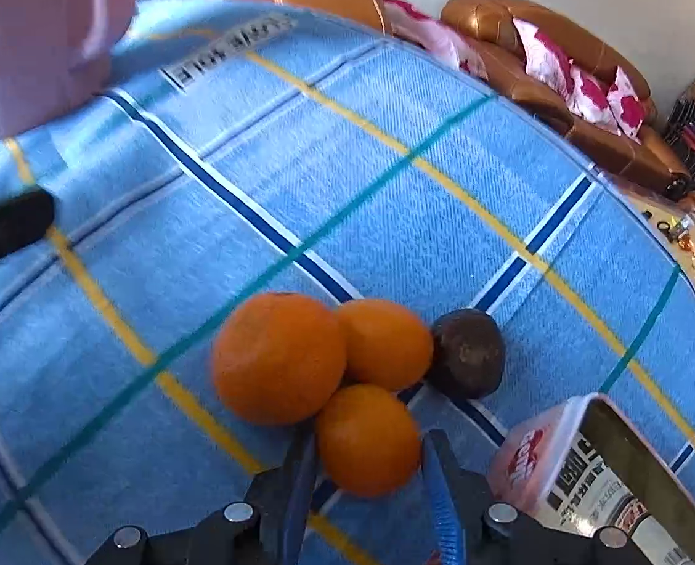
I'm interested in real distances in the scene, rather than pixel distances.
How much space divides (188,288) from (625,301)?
0.722 feet

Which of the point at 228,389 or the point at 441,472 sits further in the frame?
the point at 228,389

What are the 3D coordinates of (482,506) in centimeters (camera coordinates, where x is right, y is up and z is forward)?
(3.1, -5.1, 7.2)

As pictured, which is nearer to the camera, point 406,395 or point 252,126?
point 406,395

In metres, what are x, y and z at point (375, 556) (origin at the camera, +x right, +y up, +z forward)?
(0.009, -0.097, 0.109)

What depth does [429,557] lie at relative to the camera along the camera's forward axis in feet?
0.362

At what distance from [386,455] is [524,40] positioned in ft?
7.337

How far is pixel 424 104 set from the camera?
0.681 feet

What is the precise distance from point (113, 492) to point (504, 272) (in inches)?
7.58

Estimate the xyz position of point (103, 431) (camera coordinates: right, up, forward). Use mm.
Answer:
(-92, -51, 112)

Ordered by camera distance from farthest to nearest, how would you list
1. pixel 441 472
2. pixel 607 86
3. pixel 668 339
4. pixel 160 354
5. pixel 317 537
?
pixel 607 86, pixel 668 339, pixel 160 354, pixel 317 537, pixel 441 472

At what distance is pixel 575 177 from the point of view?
0.190 metres

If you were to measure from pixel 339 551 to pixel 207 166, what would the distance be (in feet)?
0.632

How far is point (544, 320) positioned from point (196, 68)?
26.9 centimetres

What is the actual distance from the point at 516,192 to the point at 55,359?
0.776ft

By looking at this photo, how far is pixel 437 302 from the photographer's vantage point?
0.547 feet

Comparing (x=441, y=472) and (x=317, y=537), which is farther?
(x=317, y=537)

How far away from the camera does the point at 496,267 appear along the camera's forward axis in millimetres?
174

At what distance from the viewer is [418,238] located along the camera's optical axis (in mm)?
179

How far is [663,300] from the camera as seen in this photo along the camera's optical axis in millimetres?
165

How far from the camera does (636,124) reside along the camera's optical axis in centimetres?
196.6

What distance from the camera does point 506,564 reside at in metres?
0.053

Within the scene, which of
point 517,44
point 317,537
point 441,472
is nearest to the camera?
point 441,472
